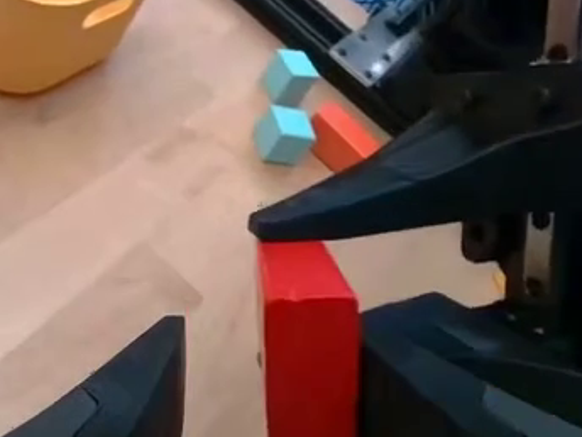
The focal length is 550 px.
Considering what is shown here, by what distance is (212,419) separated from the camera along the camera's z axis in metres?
0.27

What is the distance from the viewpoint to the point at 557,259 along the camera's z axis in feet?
0.50

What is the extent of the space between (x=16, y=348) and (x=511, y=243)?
8.12 inches

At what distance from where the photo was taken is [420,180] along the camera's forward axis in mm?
127

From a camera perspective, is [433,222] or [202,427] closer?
[433,222]

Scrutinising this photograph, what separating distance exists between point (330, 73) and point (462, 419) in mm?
477

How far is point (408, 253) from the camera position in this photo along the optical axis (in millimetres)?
436

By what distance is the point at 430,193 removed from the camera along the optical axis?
0.13 m

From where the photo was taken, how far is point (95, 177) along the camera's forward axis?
1.033 feet

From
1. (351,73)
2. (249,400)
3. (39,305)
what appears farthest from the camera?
(351,73)

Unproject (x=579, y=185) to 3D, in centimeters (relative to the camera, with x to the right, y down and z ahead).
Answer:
(6.3, -0.7, 13.2)

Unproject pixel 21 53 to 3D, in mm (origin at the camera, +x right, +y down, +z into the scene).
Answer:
(-147, -90, 284)

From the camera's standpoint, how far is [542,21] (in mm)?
168

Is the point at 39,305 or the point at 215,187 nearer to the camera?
the point at 39,305

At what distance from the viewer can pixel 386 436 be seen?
8.2 centimetres

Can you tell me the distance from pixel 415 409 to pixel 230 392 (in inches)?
8.85

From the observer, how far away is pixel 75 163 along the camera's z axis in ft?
1.02

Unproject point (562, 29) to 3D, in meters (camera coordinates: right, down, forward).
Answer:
(0.064, -0.045, 0.145)

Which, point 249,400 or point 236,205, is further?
point 236,205

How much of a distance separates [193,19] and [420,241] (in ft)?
0.86

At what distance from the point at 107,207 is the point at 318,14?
1.099 feet

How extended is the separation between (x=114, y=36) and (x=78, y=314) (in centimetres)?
19.0

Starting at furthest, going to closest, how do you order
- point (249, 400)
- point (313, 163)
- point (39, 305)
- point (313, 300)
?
point (313, 163), point (249, 400), point (39, 305), point (313, 300)
